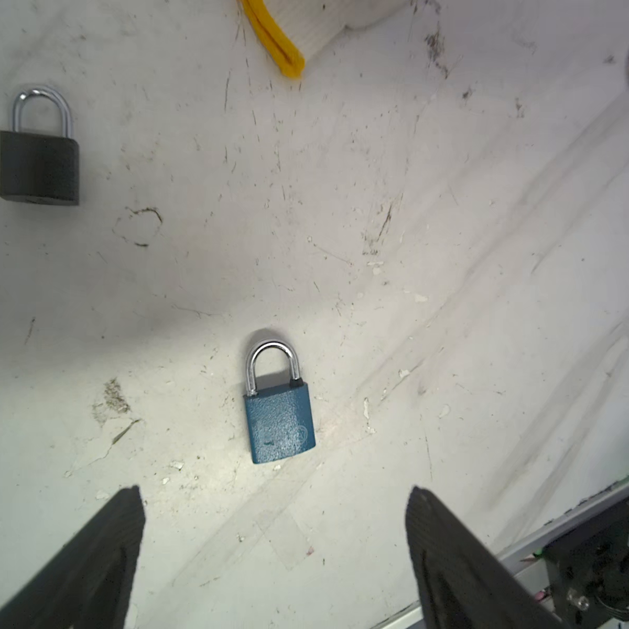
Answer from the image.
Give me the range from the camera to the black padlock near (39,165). about 0.165 metres
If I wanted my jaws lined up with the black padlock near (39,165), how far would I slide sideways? left by 0.109 metres
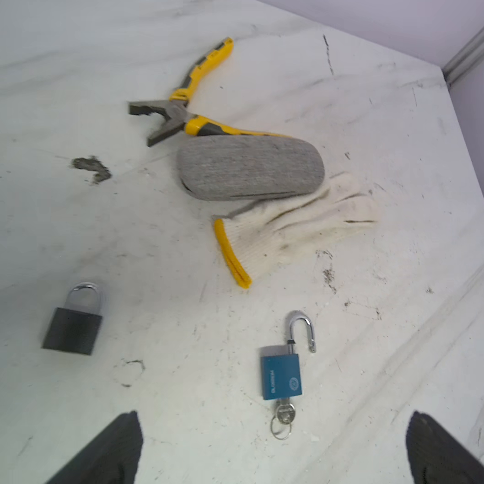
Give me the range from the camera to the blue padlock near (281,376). about 0.278 metres
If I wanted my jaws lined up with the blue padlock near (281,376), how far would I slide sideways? right by 0.006 metres
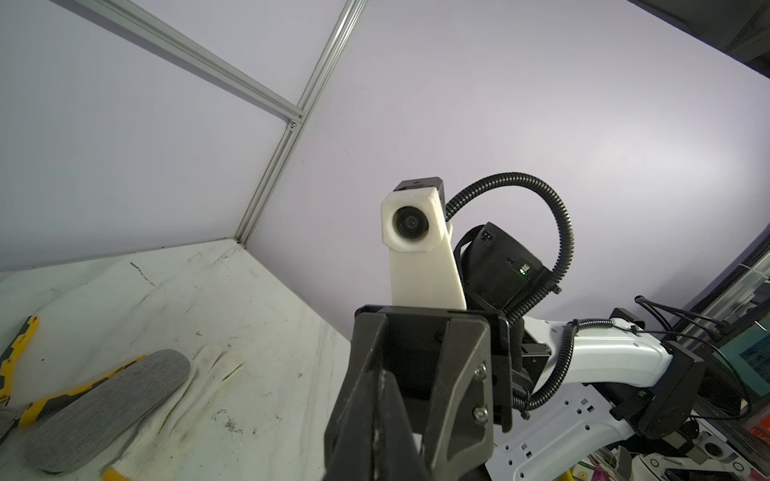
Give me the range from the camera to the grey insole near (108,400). about 0.314 metres
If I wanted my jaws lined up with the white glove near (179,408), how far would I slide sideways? left by 0.266 metres
